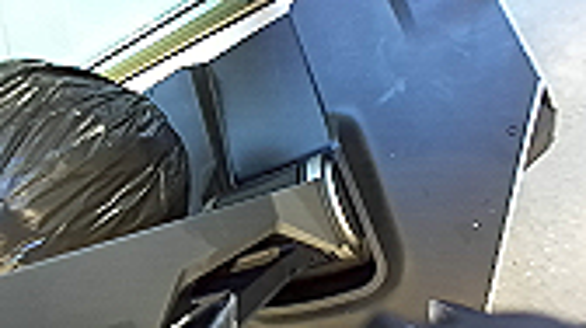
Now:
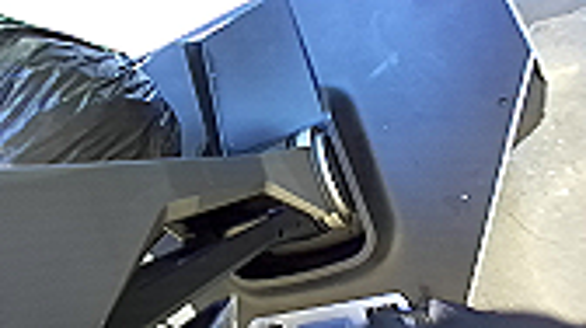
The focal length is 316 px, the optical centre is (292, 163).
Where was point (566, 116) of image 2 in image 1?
[574, 131]
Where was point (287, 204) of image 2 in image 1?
[300, 241]
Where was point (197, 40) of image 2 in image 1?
[204, 61]
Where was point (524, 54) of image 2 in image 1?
[533, 83]
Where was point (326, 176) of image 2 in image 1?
[336, 210]
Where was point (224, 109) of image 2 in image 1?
[231, 133]
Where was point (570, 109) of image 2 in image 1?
[578, 124]
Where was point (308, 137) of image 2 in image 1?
[318, 169]
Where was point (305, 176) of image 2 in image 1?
[315, 209]
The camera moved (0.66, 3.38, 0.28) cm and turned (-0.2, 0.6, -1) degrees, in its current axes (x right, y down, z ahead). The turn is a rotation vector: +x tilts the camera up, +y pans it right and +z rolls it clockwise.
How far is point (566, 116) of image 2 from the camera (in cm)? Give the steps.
Match in image 1: (574, 131)
Lens distortion: small
With the camera's turn undone = (574, 131) rotated by (0.2, -0.6, 1) degrees = (569, 135)
Parallax in y = 135 - 116 = 19 px
Pixels from centre = 135 - 163 = -28 px
Depth = (focal length * move down - pixels from centre * move ahead) / parallax = (316 * 3.38 - (-28) * 0.28) / 19 = (1068.08 - (-7.84)) / 19 = 1075.92 / 19 = 56.6 cm
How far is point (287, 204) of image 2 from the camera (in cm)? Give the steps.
Match in image 1: (300, 241)
Lens distortion: small
With the camera's turn undone = (300, 241) rotated by (0.2, -0.6, 1) degrees = (295, 240)
Parallax in y = 240 - 204 = 36 px
Pixels from centre = 240 - 163 = 77 px
Depth = (focal length * move down - pixels from centre * move ahead) / parallax = (316 * 3.38 - 77 * 0.28) / 36 = (1068.08 - 21.56) / 36 = 1046.52 / 36 = 29.1 cm
